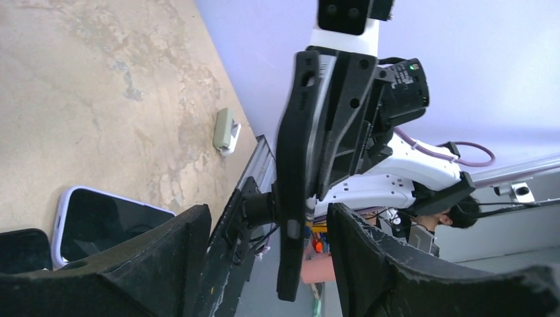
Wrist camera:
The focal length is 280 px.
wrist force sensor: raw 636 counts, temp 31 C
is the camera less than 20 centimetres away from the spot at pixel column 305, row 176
yes

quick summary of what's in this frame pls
A wrist camera view of a tan tabletop with a small pale green block and dark flat items on it, with black and white robot arm parts and a person in the background.

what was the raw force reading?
636 counts

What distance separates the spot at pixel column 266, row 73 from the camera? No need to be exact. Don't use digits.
seventy-three centimetres

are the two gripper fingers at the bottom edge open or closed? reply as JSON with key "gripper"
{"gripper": "open"}

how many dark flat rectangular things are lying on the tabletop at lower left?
There are two of them.

